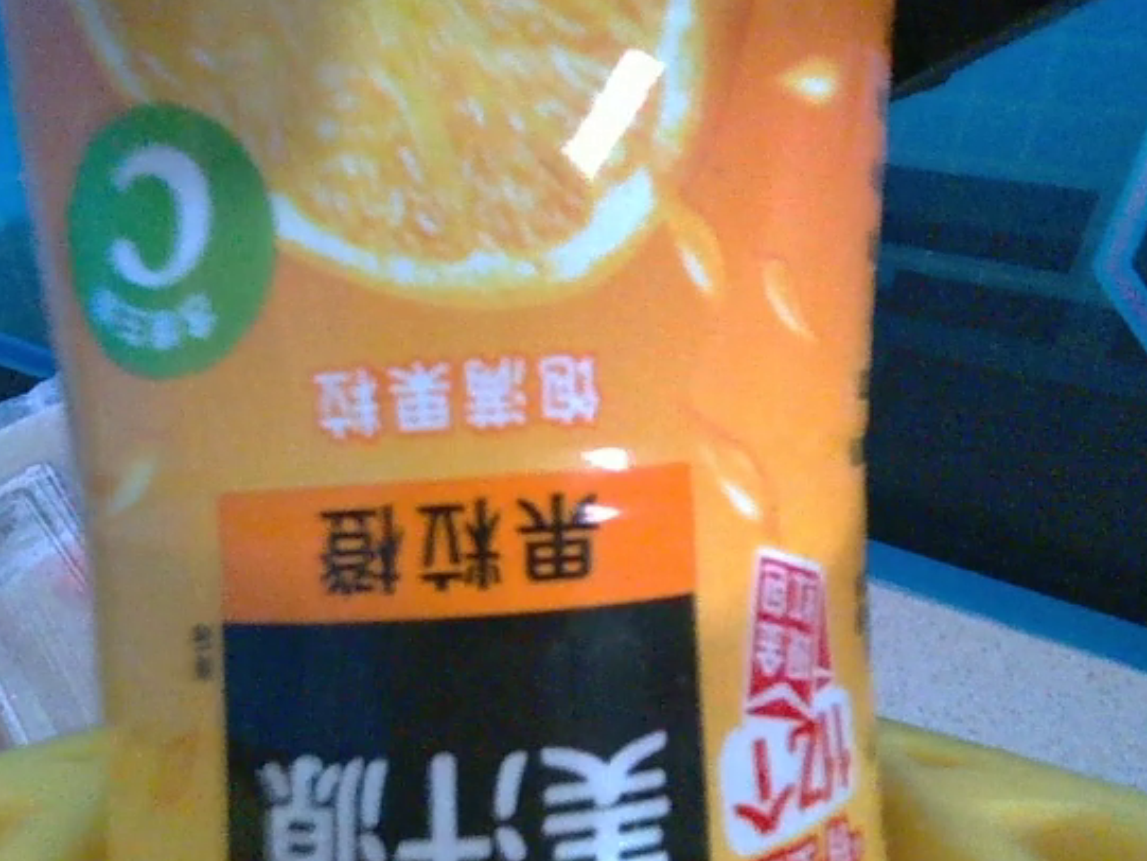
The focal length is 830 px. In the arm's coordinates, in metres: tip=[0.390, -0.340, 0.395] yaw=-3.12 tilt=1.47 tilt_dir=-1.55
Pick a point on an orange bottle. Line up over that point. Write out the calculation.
Orange bottle: at (459, 365)
Going straight down, the gripper lands at: (511, 754)
Error right in the picture ~ -0.001 m
Error up in the picture ~ -0.009 m (measured parallel to the ground, though from here the point appears above the landing spot)
Picture right, in the arm's axes = (cos(yaw), sin(yaw)) = (cos(-3.12), sin(-3.12)) = (-1.000, -0.022)
Picture up, in the arm's axes = (-sin(yaw), cos(yaw)) = (0.022, -1.000)
Move = error right * picture right + error up * picture up = -0.001 * (-1.000, -0.022) + (-0.009) * (0.022, -1.000) = (0.001, 0.009) m
Goal = tip + move = (0.390, -0.340) + (0.001, 0.009) = (0.391, -0.331) m
Distance to move = sqrt(0.001**2 + 0.009**2) = 0.009 m
Lined up before the move (within 0.02 m)? 0.009 < 0.02, so yes
